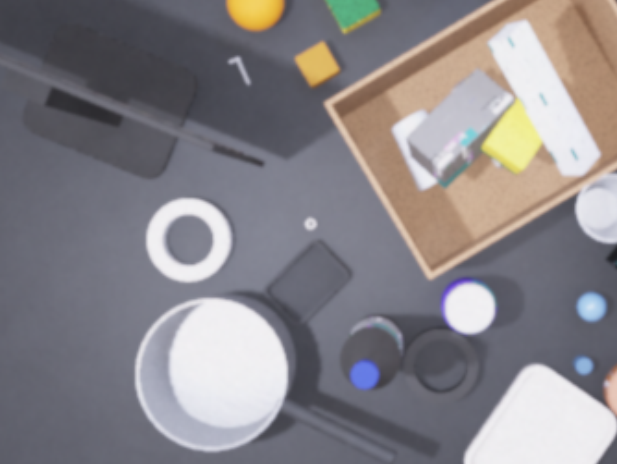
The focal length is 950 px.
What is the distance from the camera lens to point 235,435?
4.363ft

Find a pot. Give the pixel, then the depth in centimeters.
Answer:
[228, 378], 138.8 centimeters

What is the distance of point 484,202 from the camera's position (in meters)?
1.341

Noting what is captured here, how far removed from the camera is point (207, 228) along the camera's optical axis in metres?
1.392

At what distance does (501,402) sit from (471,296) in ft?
0.616

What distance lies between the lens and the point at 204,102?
4.559 ft

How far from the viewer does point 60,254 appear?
4.653 ft

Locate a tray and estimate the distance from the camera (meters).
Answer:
(540,442), 1.337 meters

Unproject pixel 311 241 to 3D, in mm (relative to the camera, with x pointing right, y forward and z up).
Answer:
(4, 1360, -13)

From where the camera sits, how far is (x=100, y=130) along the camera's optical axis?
4.586 feet

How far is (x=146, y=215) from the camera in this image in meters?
1.402

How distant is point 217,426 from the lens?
4.557 feet

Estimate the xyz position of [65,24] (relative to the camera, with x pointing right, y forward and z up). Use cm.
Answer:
(-34.7, 140.1, 29.8)
